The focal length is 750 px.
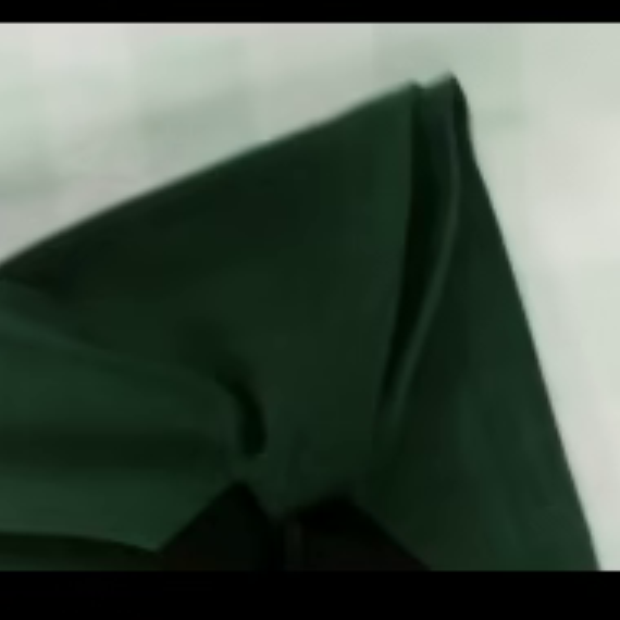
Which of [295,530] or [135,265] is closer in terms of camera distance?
[295,530]

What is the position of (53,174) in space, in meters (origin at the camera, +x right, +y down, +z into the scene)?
(-0.094, -0.050, 0.273)

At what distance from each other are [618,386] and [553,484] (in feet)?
0.127

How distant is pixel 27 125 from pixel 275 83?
3.92 inches

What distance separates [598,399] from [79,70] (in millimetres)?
201

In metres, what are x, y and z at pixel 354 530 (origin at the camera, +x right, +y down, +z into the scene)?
(0.009, 0.044, 0.148)

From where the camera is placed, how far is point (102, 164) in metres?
0.265

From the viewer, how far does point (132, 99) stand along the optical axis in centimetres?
25.4

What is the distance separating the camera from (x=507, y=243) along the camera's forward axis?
227 mm

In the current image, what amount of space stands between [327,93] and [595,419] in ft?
0.420

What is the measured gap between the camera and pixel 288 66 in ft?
0.763

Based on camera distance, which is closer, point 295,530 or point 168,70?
point 295,530

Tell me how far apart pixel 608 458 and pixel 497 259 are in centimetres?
7.0

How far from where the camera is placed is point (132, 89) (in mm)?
253

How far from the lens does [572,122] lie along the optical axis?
211 millimetres

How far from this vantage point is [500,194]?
22.2cm

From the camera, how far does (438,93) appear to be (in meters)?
0.220

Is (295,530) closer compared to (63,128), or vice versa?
(295,530)

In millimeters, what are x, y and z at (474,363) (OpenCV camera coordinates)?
(52, 17, 241)

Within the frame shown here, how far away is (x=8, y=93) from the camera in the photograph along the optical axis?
0.271 m
